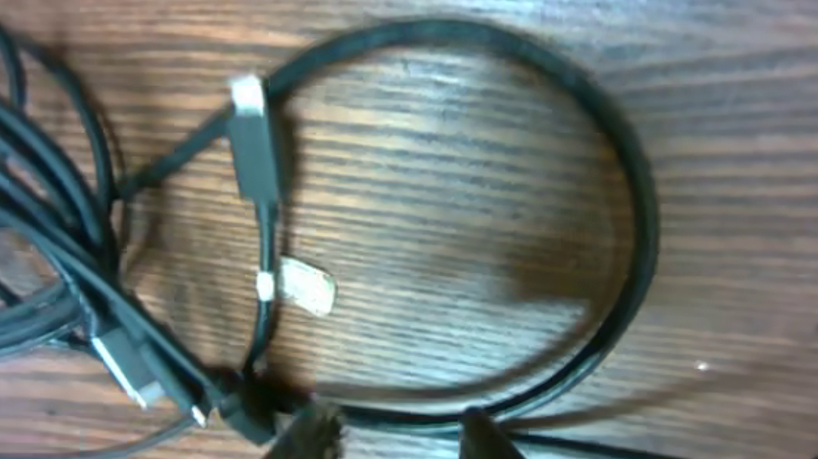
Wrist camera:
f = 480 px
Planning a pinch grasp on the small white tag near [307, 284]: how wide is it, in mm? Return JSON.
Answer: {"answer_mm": 17}
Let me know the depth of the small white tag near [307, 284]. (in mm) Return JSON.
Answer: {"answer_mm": 133}
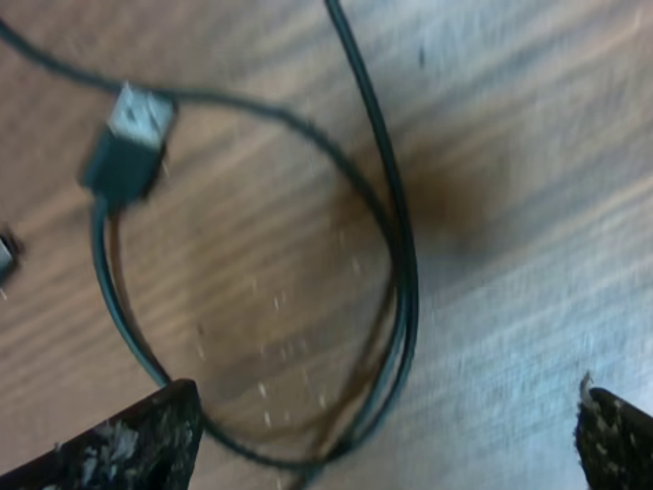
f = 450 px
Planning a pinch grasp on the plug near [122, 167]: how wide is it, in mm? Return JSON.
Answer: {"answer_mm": 18}
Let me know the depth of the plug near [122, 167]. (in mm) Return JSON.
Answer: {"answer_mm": 125}
